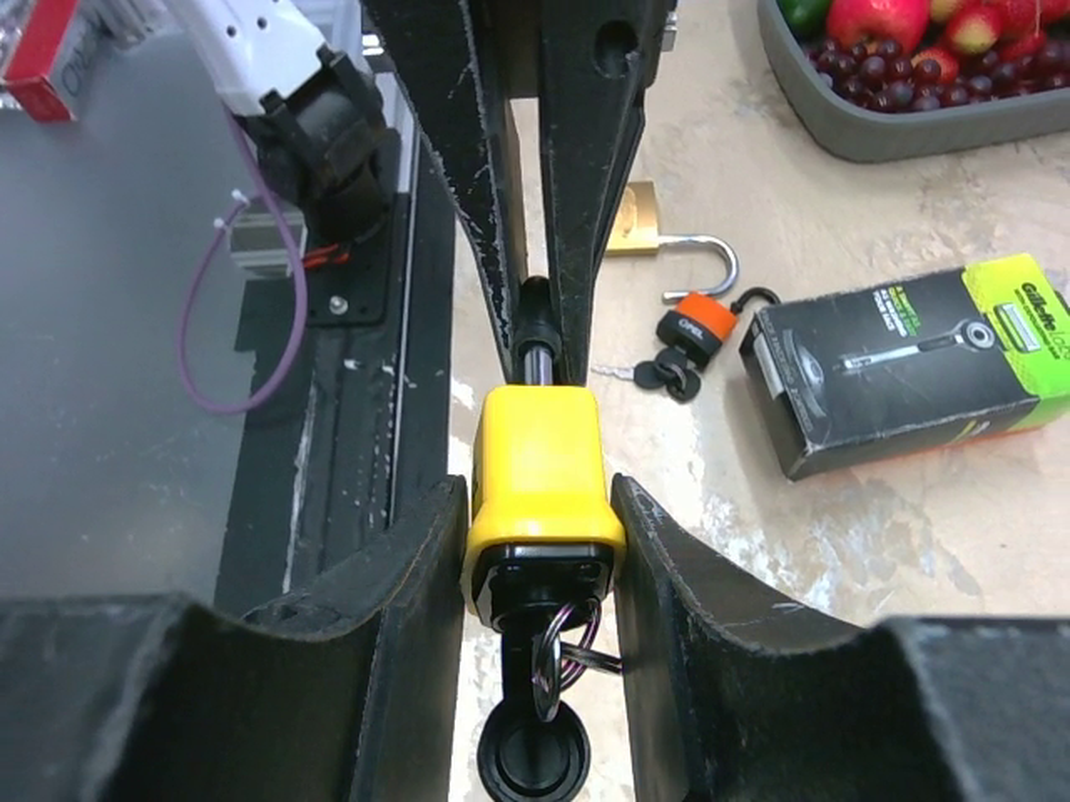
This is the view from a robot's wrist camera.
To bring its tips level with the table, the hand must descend 285 millimeters.
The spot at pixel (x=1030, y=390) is 78 millimeters above the table.
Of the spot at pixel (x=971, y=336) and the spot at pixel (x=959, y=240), the spot at pixel (x=971, y=336) is higher.
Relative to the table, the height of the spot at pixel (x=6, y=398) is 0 millimeters.
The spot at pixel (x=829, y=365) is 75 millimeters above the table.
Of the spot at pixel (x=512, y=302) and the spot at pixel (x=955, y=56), the spot at pixel (x=955, y=56) is lower.
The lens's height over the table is 429 millimeters.
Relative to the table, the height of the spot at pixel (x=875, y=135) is 44 millimeters.
